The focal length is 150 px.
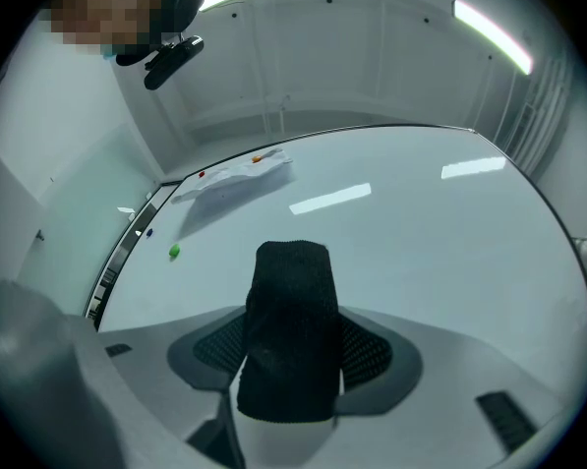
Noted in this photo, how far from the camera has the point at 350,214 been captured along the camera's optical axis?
0.180 m

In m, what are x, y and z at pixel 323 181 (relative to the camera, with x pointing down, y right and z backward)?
(-0.090, 0.052, -0.241)

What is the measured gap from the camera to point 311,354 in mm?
73

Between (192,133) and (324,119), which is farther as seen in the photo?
(192,133)

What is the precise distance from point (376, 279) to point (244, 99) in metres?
2.233

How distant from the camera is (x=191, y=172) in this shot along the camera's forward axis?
1.389 m

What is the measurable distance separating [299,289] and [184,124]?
2.814 metres

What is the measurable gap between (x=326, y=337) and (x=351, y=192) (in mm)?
189

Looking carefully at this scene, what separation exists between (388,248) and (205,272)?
0.238 meters

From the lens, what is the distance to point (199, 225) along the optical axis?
283mm

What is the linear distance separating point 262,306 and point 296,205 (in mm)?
164

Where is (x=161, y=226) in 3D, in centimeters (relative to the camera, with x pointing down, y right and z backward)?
(-2.4, -40.2, -36.1)

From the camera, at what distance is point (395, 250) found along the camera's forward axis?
0.135 m

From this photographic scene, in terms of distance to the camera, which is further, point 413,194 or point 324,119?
point 324,119

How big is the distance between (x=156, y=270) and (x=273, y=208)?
11.14 inches

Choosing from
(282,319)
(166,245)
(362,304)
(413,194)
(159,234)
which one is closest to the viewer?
(282,319)

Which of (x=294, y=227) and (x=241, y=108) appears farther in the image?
(x=241, y=108)

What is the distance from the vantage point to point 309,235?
0.181 meters

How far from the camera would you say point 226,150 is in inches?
69.03

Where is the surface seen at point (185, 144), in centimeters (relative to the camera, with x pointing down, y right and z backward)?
(-143.8, -170.4, -180.2)

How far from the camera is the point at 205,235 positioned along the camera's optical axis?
25.2 cm

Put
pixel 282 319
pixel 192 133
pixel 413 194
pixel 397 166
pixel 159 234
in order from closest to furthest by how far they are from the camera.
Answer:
pixel 282 319
pixel 413 194
pixel 397 166
pixel 159 234
pixel 192 133

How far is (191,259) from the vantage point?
226 mm
